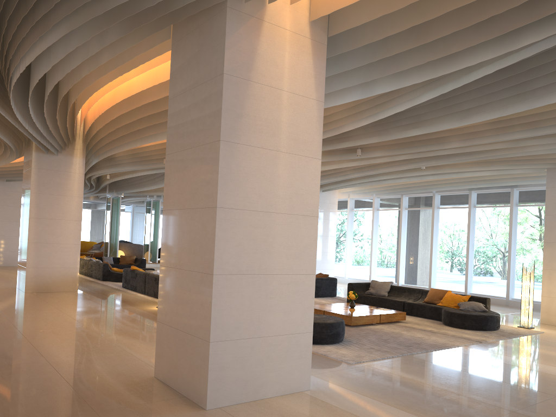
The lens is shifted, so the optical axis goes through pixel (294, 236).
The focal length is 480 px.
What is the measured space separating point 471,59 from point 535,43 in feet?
2.00

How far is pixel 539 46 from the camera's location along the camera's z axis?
14.9ft

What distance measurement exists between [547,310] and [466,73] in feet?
24.9

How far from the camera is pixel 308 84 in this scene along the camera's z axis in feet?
16.7

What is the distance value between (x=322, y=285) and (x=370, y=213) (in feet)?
19.5

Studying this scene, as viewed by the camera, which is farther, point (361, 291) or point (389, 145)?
point (361, 291)

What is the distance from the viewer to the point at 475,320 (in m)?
9.52

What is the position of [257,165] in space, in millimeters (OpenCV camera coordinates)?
(-364, -692, 4729)

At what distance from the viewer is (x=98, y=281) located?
612 inches

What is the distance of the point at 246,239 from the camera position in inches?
184

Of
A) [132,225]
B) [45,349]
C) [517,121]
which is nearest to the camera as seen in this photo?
[45,349]

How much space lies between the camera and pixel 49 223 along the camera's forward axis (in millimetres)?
12295

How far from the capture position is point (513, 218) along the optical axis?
14283 mm

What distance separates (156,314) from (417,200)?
1085 centimetres

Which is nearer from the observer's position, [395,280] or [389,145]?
[389,145]

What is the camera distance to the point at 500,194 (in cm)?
1481

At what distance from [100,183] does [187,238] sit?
17424 mm

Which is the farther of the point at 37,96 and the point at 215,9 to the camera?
the point at 37,96

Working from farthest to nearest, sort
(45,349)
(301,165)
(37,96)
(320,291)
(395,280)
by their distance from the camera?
(395,280)
(320,291)
(37,96)
(45,349)
(301,165)

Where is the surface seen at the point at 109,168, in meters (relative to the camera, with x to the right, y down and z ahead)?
(-5.73, -2.09, 14.89)

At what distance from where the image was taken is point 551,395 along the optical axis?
544 centimetres

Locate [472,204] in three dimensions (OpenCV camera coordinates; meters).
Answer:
(5.66, -1.00, 15.37)

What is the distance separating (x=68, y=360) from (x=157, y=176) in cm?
1263
